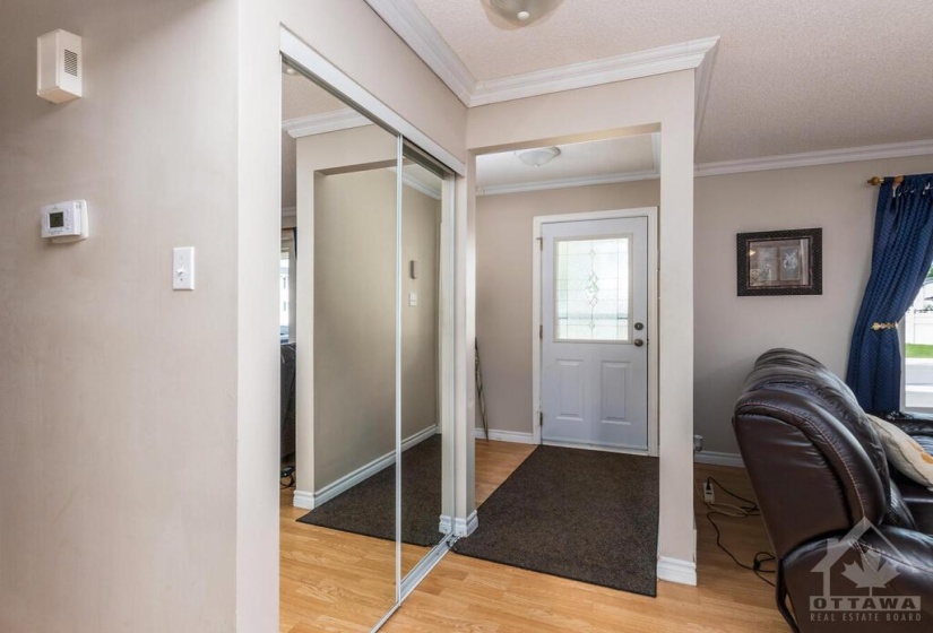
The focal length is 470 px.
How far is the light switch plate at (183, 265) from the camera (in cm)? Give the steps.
Edges: (183, 246), (183, 290)
Physical size: about 11.8 cm
Size in pixels = 290 - 246 = 44 px
Depth = focal length * physical size / size in pixels = 470 * 11.8 / 44 = 126.0 cm
